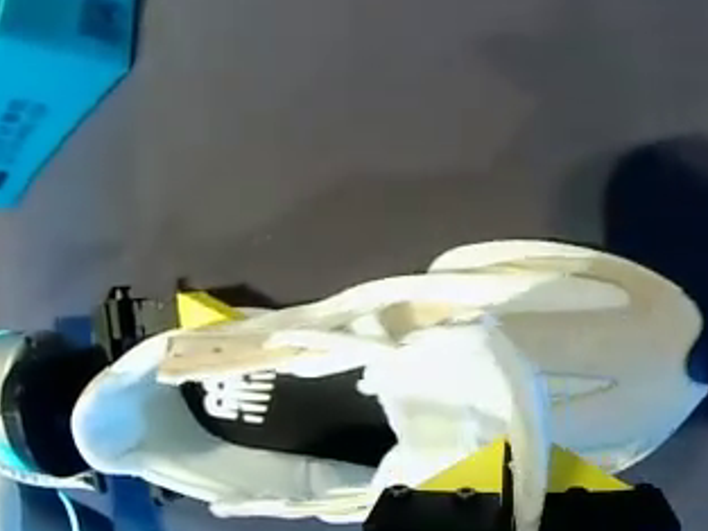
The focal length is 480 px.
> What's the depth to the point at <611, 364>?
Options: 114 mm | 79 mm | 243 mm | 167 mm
114 mm
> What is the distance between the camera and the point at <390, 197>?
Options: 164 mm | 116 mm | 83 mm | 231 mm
231 mm
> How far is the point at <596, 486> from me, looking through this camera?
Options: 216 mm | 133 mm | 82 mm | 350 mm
82 mm
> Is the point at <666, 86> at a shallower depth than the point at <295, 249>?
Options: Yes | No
Yes
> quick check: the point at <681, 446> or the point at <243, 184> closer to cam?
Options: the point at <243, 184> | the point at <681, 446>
the point at <681, 446>
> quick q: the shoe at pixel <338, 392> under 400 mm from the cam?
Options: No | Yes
Yes
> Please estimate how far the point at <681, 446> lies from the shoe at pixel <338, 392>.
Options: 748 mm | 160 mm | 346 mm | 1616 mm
160 mm
